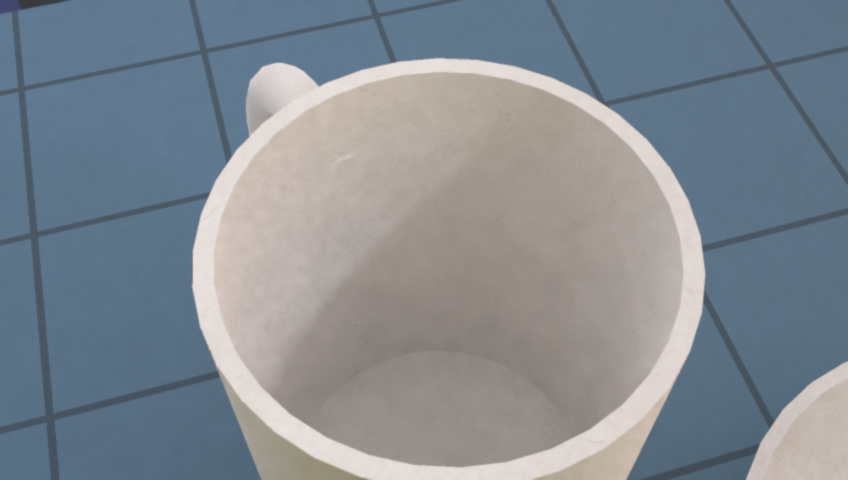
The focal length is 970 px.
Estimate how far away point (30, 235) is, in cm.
26.5
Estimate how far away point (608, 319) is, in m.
0.183
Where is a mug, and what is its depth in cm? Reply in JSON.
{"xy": [444, 277], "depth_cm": 21.2}
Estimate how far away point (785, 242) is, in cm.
26.4
